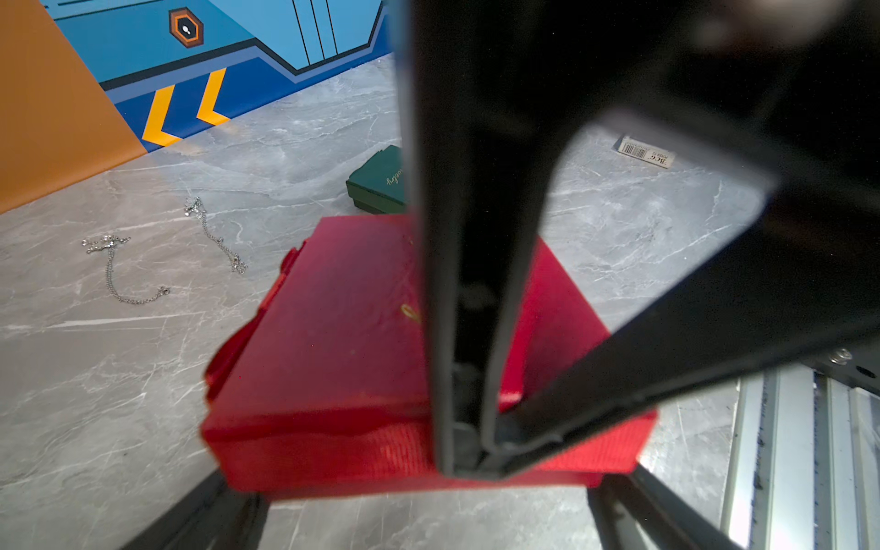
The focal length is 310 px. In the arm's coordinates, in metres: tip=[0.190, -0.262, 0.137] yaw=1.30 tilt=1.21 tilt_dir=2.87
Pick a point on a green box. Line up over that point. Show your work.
Green box: at (378, 183)
Where the gripper would land: (429, 507)
Offset right in the image ≈ -0.056 m
Offset up in the image ≈ 0.263 m
Image right, in the arm's axes = (cos(yaw), sin(yaw)) = (cos(1.30), sin(1.30)) = (0.267, 0.964)
Image up, in the arm's axes = (-sin(yaw), cos(yaw)) = (-0.964, 0.267)
Move = offset right · image right + offset up · image up = -0.056 · (0.267, 0.964) + 0.263 · (-0.964, 0.267) = (-0.268, 0.016) m
Target = tip + move = (0.190, -0.262) + (-0.268, 0.016) = (-0.078, -0.246) m
Distance to move = √((-0.268)² + 0.016²) = 0.268 m
Lined up before moving (within 0.02 m)? 0.268 ≥ 0.02, so no
